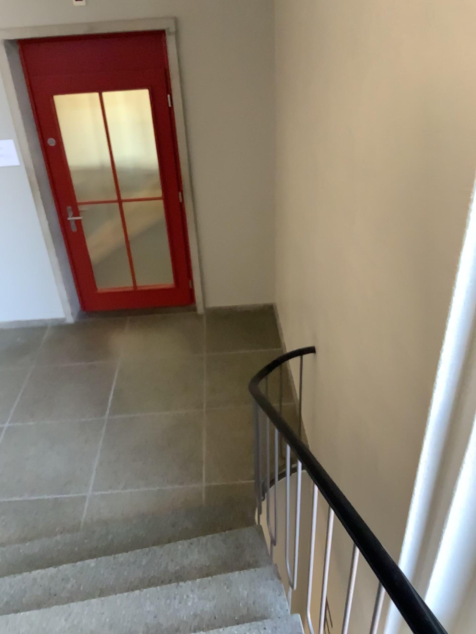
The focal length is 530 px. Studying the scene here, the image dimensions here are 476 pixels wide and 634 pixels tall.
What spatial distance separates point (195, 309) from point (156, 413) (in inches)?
52.2

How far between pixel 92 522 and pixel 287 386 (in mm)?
1390

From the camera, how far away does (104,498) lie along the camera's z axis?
3.30 meters

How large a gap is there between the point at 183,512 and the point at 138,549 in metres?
0.38

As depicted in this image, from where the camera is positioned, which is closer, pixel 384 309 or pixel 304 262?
pixel 384 309

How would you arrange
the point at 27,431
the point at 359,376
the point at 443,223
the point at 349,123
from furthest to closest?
the point at 27,431 > the point at 359,376 > the point at 349,123 > the point at 443,223

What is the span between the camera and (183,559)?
263 centimetres

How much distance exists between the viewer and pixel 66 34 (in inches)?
150

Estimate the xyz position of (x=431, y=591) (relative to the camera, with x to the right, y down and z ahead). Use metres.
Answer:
(0.61, 0.89, 1.68)

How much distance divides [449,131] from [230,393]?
3.19 meters

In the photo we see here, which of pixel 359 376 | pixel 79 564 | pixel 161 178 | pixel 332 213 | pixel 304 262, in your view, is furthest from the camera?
pixel 161 178

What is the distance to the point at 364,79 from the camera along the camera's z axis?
169 cm

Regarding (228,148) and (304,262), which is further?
(228,148)

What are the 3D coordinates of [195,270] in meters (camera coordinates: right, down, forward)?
(-0.37, -0.36, 4.82)

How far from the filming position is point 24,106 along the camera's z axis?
408 centimetres

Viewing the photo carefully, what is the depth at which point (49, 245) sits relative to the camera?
4.60m

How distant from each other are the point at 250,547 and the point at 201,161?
2.92 meters

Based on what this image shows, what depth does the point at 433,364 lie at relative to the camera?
1.28 meters

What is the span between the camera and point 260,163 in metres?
4.37

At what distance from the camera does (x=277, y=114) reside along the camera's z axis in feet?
12.5

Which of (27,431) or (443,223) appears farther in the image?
(27,431)

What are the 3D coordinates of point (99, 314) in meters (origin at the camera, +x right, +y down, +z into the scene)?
(-1.29, 0.04, 4.98)

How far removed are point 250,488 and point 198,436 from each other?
0.63 metres
